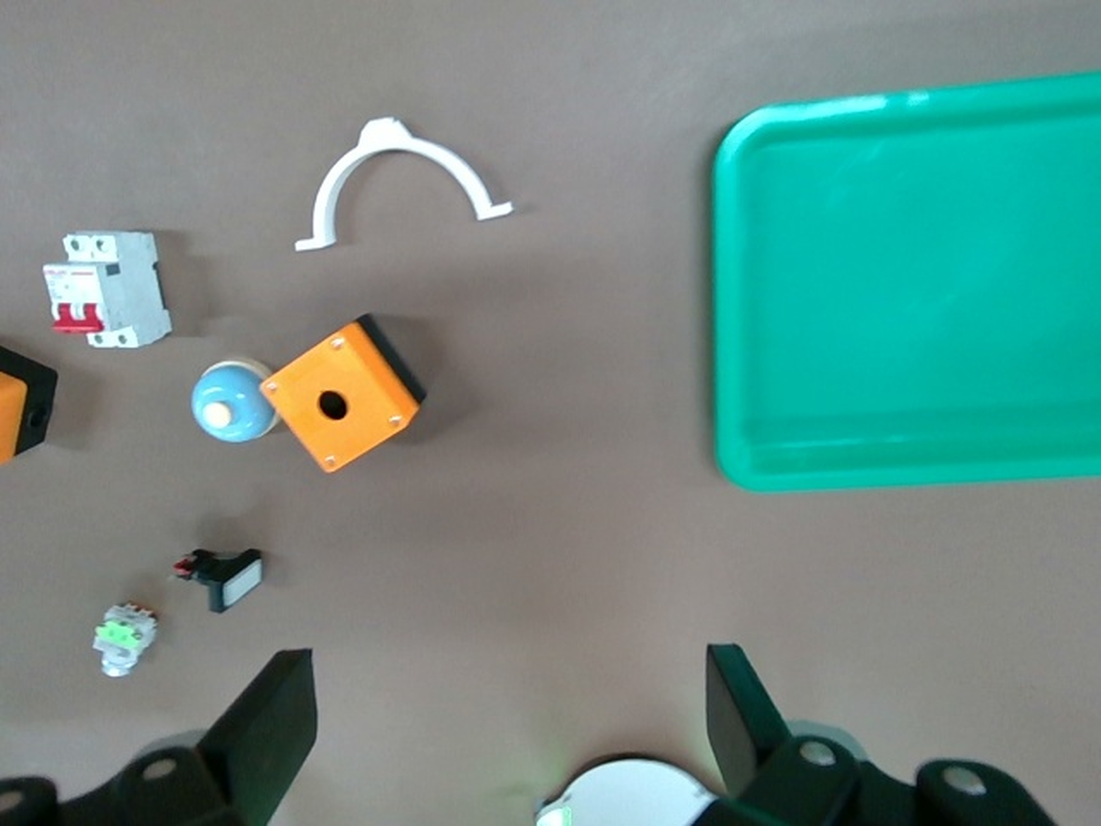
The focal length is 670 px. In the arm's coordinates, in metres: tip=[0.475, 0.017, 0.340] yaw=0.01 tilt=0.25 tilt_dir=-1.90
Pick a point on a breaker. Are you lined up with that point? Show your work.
Breaker: at (105, 291)
Where the gripper would land: (574, 334)
Gap right in the picture ≈ -0.308 m
Gap up in the picture ≈ 0.042 m
Picture right, in the arm's axes = (cos(yaw), sin(yaw)) = (cos(0.01), sin(0.01)) = (1.000, 0.010)
Picture up, in the arm's axes = (-sin(yaw), cos(yaw)) = (-0.010, 1.000)
Move = gap right × picture right + gap up × picture up = -0.308 × (1.000, 0.010) + 0.042 × (-0.010, 1.000) = (-0.308, 0.039) m
New position = tip + move = (0.475, 0.017) + (-0.308, 0.039) = (0.167, 0.056) m
Length of the move = √((-0.308)² + 0.039²) = 0.310 m
Lined up (within 0.02 m)? 0.310 ≥ 0.02, so no
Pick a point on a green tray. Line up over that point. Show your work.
Green tray: at (907, 236)
Where the gripper would land: (574, 334)
Gap right in the picture ≈ 0.228 m
Gap up in the picture ≈ 0.071 m
Picture right, in the arm's axes = (cos(yaw), sin(yaw)) = (cos(0.01), sin(0.01)) = (1.000, 0.010)
Picture up, in the arm's axes = (-sin(yaw), cos(yaw)) = (-0.010, 1.000)
Move = gap right × picture right + gap up × picture up = 0.228 × (1.000, 0.010) + 0.071 × (-0.010, 1.000) = (0.227, 0.073) m
New position = tip + move = (0.475, 0.017) + (0.227, 0.073) = (0.702, 0.090) m
Length of the move = √(0.227² + 0.073²) = 0.238 m
Lined up already (within 0.02 m)? 0.238 ≥ 0.02, so no
